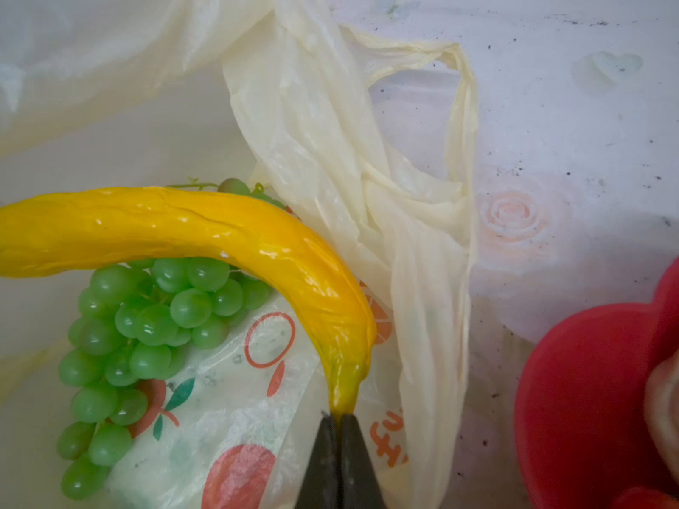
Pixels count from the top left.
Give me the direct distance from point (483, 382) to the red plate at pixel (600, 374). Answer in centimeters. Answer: 5.0 cm.
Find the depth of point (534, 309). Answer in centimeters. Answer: 16.4 cm.
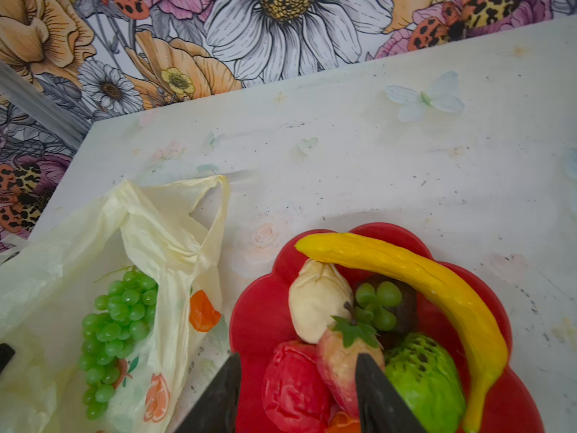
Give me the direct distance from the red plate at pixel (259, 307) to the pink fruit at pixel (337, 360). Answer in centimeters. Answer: 11.8 cm.
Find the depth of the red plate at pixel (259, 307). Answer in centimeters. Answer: 26.3 cm.
